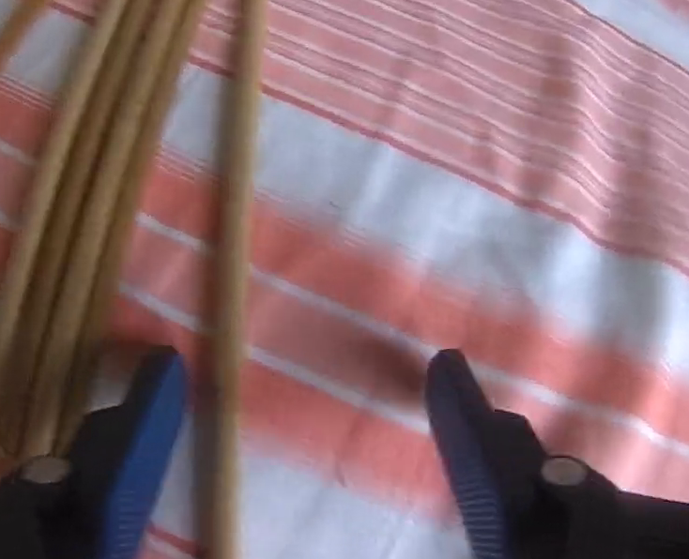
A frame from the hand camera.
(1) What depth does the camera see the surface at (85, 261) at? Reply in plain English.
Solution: From where the picture was taken, the surface at (85, 261) is about 123 mm away.
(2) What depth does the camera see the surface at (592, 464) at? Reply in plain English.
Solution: From where the picture was taken, the surface at (592, 464) is about 126 mm away.
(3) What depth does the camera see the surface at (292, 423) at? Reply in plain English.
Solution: From where the picture was taken, the surface at (292, 423) is about 124 mm away.
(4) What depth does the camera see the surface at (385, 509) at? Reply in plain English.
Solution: From where the picture was taken, the surface at (385, 509) is about 121 mm away.
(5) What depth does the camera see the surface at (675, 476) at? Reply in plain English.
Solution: From where the picture was taken, the surface at (675, 476) is about 130 mm away.
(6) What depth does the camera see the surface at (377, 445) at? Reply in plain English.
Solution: From where the picture was taken, the surface at (377, 445) is about 125 mm away.
